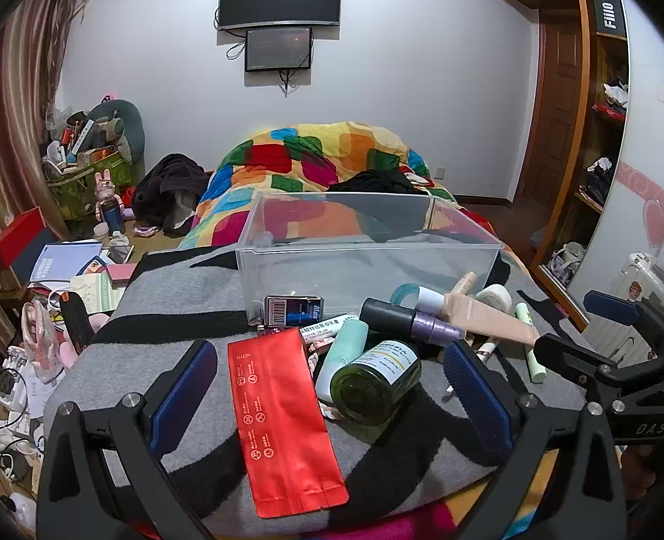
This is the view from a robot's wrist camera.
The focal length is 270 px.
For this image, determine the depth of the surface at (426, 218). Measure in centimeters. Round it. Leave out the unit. 39
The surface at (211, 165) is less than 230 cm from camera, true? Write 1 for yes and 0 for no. 1
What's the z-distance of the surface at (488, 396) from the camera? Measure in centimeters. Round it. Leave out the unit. 7
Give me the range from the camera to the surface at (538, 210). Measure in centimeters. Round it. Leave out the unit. 177
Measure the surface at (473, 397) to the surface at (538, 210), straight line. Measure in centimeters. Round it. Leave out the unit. 244
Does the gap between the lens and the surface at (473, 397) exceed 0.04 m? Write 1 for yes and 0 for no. 1
